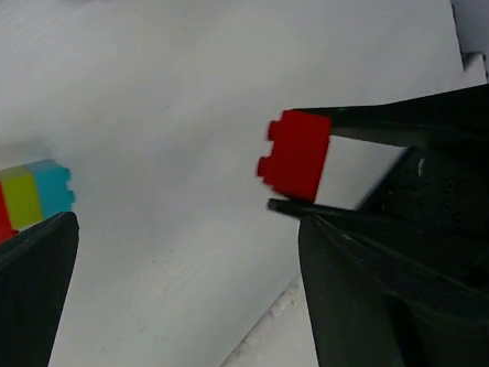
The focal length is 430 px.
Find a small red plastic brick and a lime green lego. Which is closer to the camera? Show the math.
Small red plastic brick: pixel (291, 170), depth ≈ 16.8 cm
Lime green lego: pixel (20, 190), depth ≈ 25.8 cm
Depths: 16.8 < 25.8
Closer to the camera: small red plastic brick
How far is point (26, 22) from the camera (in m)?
0.27
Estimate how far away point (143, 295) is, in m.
0.36
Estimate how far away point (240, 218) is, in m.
0.41
